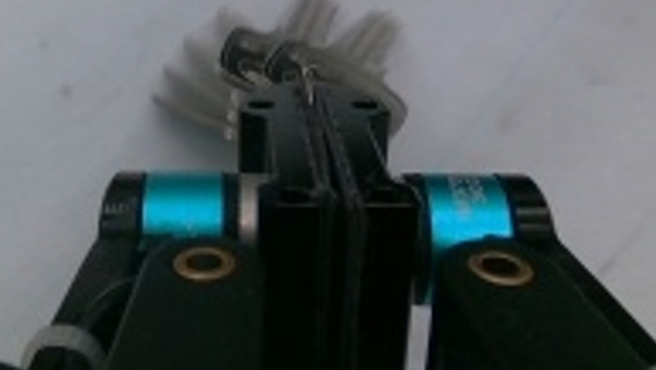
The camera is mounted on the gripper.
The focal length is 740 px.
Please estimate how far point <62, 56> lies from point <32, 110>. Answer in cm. 1.4 cm
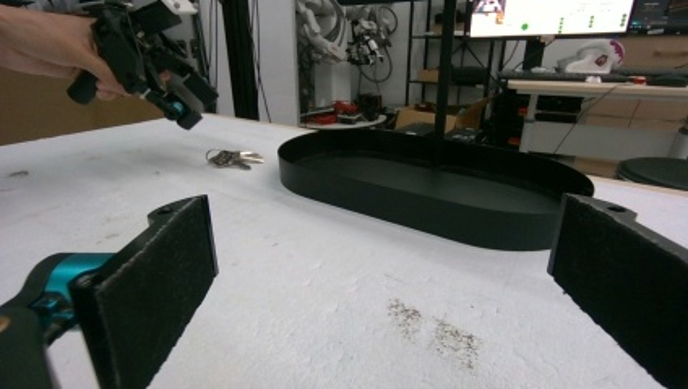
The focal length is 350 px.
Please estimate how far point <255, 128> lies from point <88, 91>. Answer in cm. 25.5 cm
